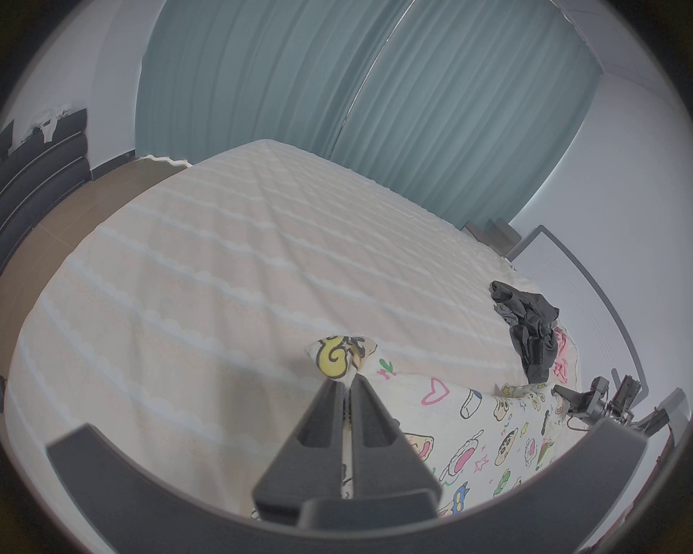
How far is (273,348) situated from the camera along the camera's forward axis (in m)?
0.190

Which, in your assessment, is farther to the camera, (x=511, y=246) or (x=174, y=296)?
(x=511, y=246)

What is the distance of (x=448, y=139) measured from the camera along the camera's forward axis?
95.8cm

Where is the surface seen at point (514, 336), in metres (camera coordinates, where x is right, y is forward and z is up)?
(0.547, 0.461, -0.190)

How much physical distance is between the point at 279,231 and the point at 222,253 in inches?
4.45

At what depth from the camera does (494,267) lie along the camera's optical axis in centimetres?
87.0

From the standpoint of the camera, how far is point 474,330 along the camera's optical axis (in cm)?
39.5

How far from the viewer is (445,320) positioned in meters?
0.369

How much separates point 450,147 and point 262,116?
1235 millimetres

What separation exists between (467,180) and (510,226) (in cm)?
75.5

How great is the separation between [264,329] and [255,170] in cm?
48.3

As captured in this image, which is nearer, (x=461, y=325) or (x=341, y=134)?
(x=461, y=325)

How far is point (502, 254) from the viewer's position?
1366 millimetres

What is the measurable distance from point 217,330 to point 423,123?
4.586 ft

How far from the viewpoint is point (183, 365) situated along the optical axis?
0.447 ft

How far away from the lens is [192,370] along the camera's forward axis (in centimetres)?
13.8

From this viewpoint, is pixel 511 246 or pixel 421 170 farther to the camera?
pixel 511 246

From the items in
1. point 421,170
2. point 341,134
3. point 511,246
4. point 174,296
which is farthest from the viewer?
point 511,246

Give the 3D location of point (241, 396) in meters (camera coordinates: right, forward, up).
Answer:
(-0.098, 0.144, -0.111)

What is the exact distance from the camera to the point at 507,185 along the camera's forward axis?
1.149 meters

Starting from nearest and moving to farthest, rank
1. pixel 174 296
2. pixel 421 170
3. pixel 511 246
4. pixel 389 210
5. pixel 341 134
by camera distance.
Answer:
pixel 174 296, pixel 389 210, pixel 341 134, pixel 421 170, pixel 511 246

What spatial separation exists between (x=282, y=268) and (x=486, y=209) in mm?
1789

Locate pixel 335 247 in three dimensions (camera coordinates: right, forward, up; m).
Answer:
(-0.021, 0.370, 0.061)
